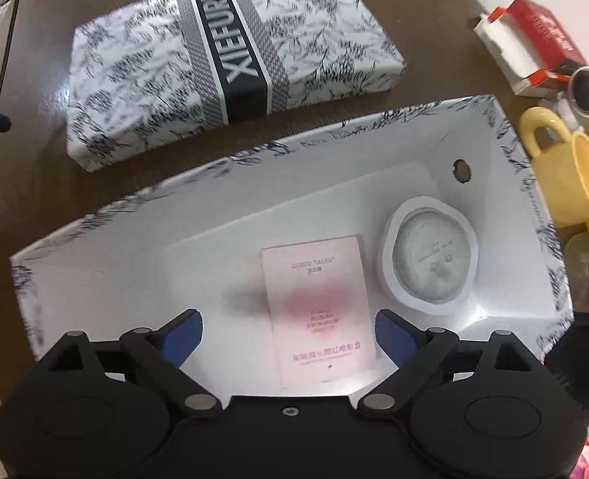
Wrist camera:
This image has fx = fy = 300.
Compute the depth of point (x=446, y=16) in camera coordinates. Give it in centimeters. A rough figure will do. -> Maybe 31 centimeters.
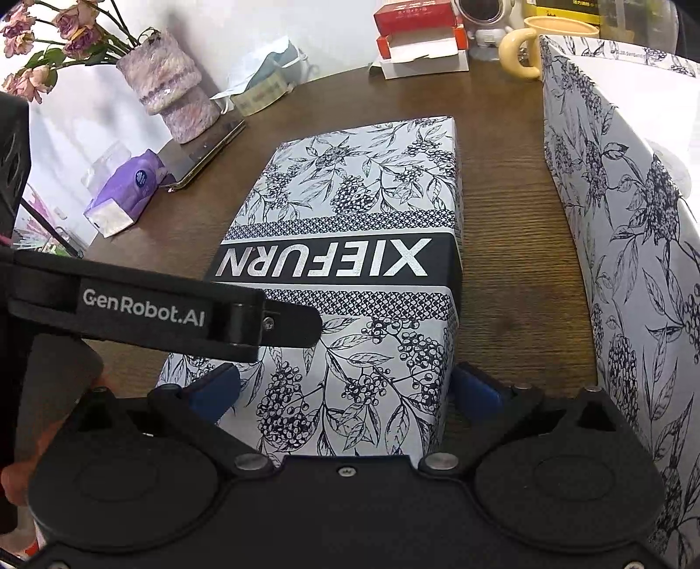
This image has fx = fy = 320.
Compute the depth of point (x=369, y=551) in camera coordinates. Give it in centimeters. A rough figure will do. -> Maybe 4 centimeters.
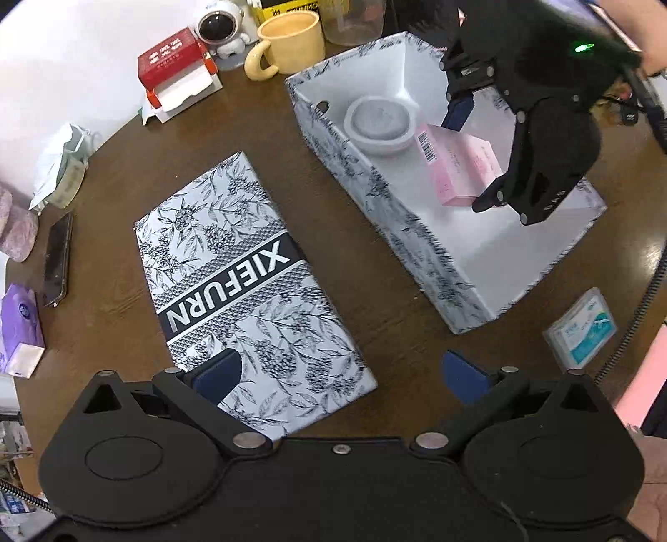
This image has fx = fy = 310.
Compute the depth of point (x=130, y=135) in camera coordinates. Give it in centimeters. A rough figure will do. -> Maybe 42 centimeters.
